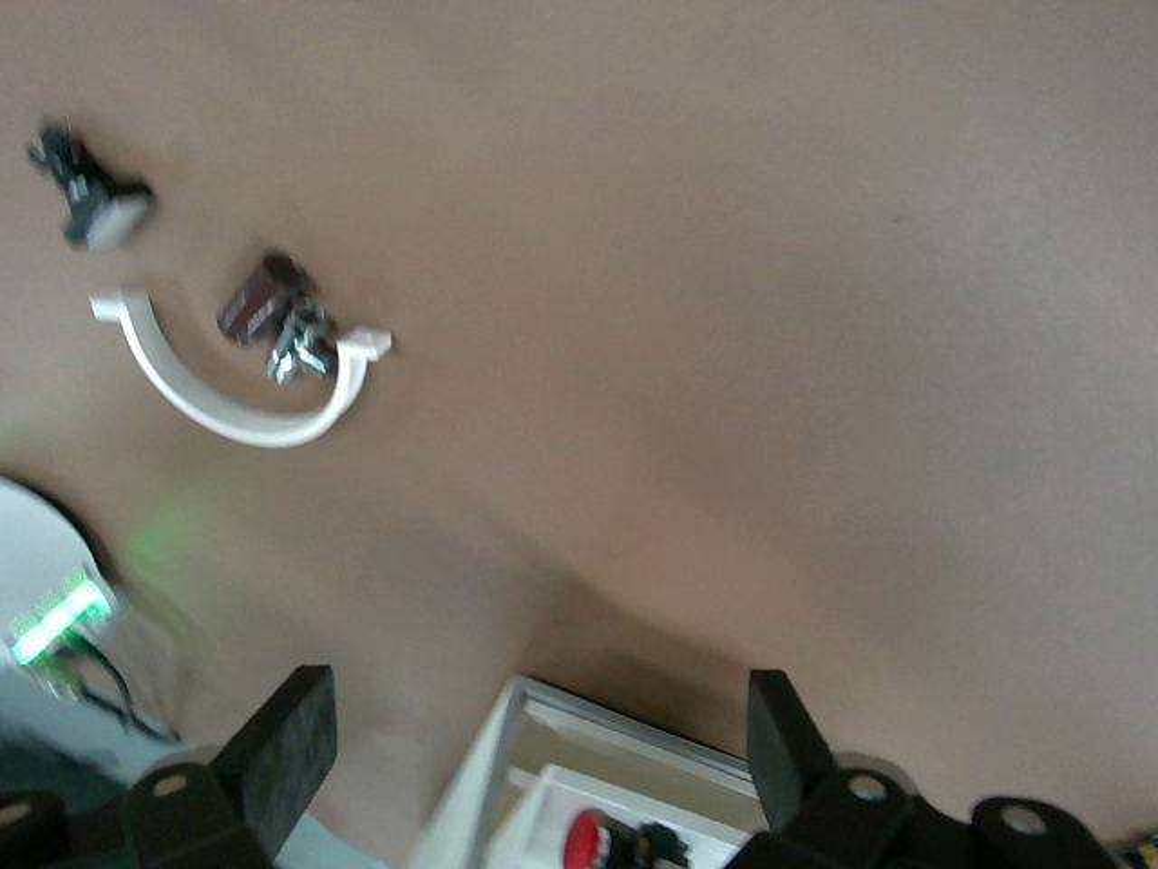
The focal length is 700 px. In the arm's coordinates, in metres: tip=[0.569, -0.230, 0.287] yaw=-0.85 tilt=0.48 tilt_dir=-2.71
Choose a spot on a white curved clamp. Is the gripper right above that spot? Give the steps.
White curved clamp: at (364, 344)
Going straight down, the gripper lands at: (637, 294)
Offset right in the image ≈ -0.169 m
Offset up in the image ≈ -0.034 m
Image right, in the arm's axes = (cos(yaw), sin(yaw)) = (cos(-0.85), sin(-0.85)) = (0.660, -0.751)
Image up, in the arm's axes = (-sin(yaw), cos(yaw)) = (0.751, 0.660)
Move = offset right * image right + offset up * image up = -0.169 * (0.660, -0.751) + (-0.034) * (0.751, 0.660) = (-0.137, 0.104) m
New position = tip + move = (0.569, -0.230) + (-0.137, 0.104) = (0.432, -0.126) m
Distance to move = sqrt((-0.137)^2 + 0.104^2) = 0.172 m
Lined up (within 0.02 m)? 0.172 >= 0.02, so no
